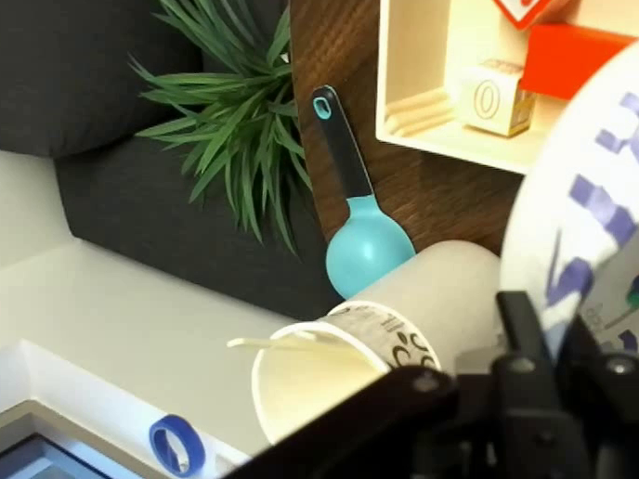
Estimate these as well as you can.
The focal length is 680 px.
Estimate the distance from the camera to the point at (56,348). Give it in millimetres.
approximately 1222 mm
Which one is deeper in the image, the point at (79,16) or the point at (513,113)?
the point at (79,16)
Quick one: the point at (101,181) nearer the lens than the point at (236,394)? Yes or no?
no
